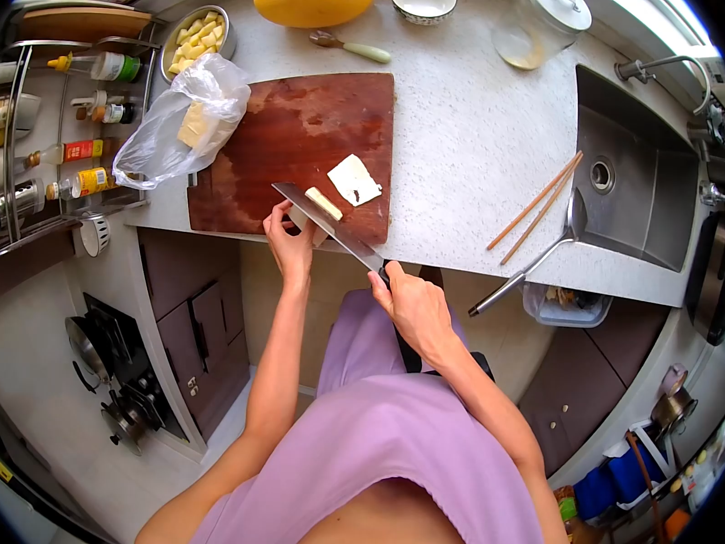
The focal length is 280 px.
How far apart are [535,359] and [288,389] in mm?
1728

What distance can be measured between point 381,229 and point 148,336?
86.8cm

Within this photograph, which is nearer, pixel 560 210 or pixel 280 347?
pixel 280 347

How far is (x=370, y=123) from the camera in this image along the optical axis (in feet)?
1.26

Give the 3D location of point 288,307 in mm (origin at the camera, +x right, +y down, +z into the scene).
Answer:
(-101, 49, 375)

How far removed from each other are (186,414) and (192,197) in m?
1.00

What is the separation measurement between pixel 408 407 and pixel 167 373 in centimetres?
99.1

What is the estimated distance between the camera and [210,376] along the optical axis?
115.1 centimetres

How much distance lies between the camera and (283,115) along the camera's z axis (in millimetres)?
394

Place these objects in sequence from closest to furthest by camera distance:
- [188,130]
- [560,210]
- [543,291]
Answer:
[188,130]
[560,210]
[543,291]

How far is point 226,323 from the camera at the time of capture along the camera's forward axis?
126.2cm

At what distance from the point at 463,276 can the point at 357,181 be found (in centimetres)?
103.8

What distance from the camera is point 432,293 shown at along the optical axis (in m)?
0.34

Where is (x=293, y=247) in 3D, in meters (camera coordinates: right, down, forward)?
(-0.098, -0.034, 0.390)

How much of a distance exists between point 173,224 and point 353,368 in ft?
1.65

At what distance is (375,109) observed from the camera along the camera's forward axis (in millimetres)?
376

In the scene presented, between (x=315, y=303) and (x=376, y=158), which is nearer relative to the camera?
(x=376, y=158)

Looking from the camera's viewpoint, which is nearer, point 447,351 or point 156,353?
point 447,351

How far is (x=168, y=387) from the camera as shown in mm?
834

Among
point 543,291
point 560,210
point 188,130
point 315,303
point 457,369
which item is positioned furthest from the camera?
point 315,303

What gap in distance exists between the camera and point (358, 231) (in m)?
0.46

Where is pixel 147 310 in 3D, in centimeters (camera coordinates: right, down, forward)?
(-70.6, 13.2, 71.6)

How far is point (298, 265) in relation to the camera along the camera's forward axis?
0.39 m
